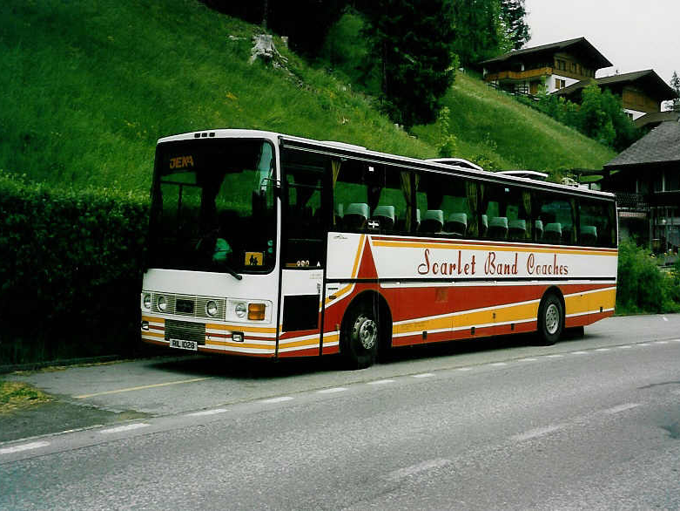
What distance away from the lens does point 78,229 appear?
11.9m

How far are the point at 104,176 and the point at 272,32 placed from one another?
1210 inches

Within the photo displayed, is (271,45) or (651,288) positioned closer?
(651,288)

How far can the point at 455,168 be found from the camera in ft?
48.0

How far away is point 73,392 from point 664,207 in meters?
50.2

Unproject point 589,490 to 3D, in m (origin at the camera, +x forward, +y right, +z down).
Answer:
(6.03, 1.82, 1.71)

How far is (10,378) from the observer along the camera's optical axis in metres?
10.5

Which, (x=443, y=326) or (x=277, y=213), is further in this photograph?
(x=443, y=326)

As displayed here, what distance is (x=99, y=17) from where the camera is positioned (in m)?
31.4

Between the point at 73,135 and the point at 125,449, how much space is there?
13.7 metres

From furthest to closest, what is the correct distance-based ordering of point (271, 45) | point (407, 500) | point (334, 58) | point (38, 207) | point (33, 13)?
point (334, 58) > point (271, 45) > point (33, 13) > point (38, 207) > point (407, 500)

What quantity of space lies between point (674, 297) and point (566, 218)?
578 inches

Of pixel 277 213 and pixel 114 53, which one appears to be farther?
pixel 114 53

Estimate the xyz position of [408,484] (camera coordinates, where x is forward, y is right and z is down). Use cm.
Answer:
(610, 51, 168)

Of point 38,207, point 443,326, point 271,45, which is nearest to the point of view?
point 38,207

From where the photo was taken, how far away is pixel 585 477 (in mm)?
6397

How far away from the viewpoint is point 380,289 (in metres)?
12.7

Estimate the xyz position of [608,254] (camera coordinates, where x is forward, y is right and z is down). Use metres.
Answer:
(19.27, 6.25, -0.03)

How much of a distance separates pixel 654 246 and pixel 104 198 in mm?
43590

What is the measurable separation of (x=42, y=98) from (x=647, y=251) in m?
21.9

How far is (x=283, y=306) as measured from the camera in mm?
10949

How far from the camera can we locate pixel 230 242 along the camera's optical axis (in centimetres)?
1102

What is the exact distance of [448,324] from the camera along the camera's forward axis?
14327 mm
